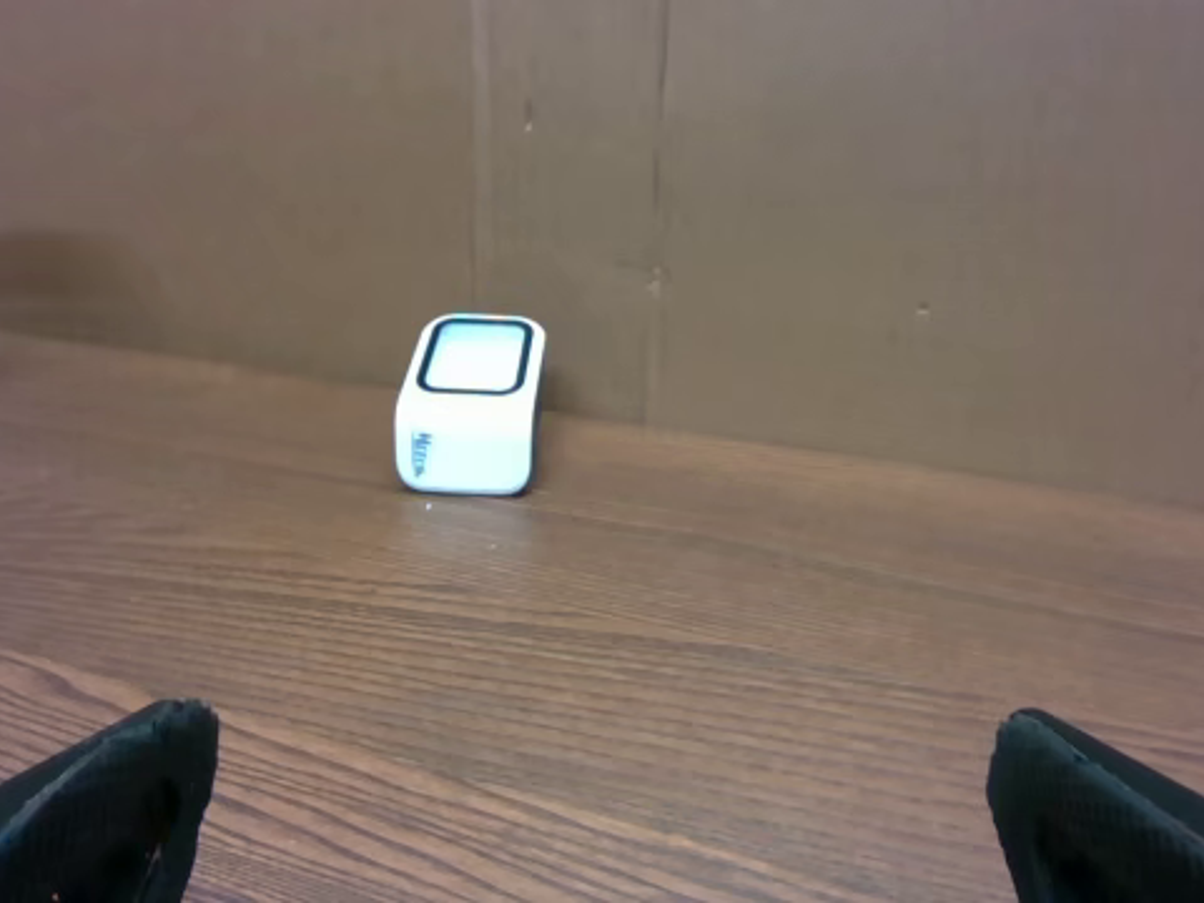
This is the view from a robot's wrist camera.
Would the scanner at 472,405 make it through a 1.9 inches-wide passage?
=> no
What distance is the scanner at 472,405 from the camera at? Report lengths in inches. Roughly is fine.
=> 21 inches
